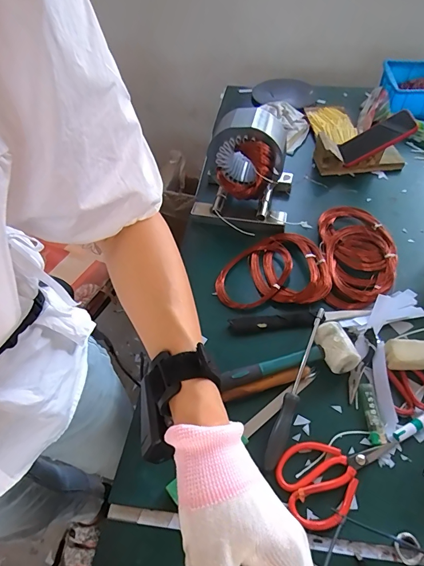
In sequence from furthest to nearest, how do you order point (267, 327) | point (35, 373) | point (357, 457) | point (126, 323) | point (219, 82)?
point (219, 82)
point (126, 323)
point (267, 327)
point (357, 457)
point (35, 373)

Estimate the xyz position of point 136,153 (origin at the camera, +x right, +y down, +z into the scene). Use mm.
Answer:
(-56, -96, 272)

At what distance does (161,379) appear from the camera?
25.7 cm

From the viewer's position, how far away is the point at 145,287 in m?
0.303

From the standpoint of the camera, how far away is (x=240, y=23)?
131.7cm

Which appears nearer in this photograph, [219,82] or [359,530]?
[359,530]

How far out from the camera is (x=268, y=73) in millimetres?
1401

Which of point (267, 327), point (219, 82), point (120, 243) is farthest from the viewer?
point (219, 82)

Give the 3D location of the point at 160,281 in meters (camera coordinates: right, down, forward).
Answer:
(-0.042, -0.001, 0.291)

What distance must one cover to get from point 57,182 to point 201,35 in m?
1.449

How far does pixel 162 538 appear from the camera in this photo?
0.410 m

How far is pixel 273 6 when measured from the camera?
1.235 meters

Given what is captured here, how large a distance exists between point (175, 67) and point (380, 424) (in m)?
1.523

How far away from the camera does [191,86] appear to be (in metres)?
1.520

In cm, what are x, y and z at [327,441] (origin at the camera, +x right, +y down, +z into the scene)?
(15.8, 21.8, 47.7)

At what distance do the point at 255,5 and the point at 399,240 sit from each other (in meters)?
1.052

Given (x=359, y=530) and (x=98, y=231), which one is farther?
(x=359, y=530)

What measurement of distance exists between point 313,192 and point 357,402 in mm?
492

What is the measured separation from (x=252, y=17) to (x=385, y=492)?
147.5cm

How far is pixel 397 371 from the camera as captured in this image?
521 mm

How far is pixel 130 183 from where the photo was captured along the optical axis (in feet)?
0.881

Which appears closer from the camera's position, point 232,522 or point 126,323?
point 232,522

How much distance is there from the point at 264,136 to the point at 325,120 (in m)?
0.410
